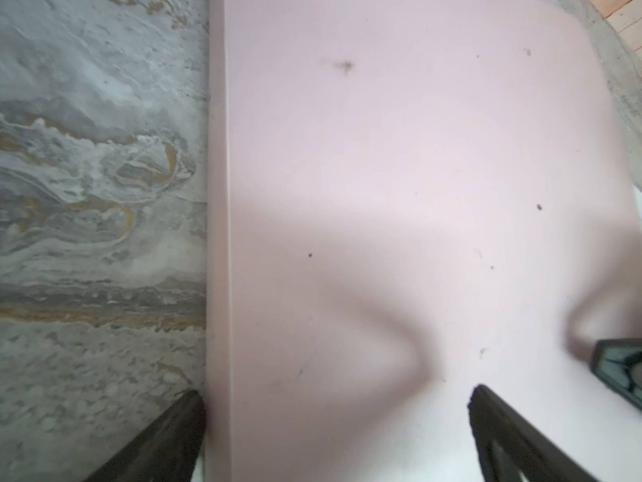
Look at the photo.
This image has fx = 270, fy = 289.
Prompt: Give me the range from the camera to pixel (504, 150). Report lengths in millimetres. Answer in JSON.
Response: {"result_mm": 135}

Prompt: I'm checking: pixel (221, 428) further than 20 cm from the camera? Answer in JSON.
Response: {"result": false}

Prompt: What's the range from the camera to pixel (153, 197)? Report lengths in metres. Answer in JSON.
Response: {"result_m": 0.103}

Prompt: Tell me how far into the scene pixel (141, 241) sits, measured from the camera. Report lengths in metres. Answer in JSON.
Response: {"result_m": 0.100}

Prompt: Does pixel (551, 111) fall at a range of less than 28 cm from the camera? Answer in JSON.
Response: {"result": true}

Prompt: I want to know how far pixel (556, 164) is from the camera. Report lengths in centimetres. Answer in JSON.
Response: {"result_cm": 14.8}

